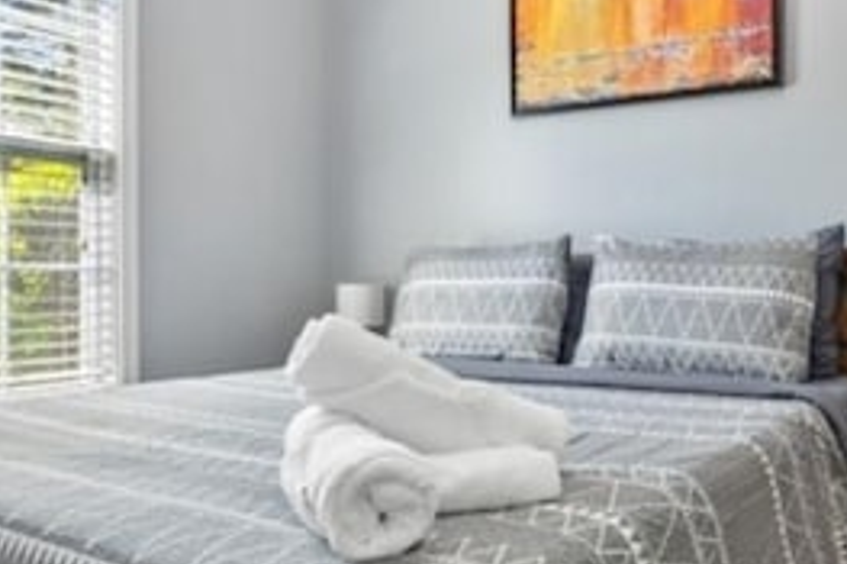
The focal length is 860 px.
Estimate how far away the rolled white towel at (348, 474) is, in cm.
92.0
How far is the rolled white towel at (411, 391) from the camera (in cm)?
118.4
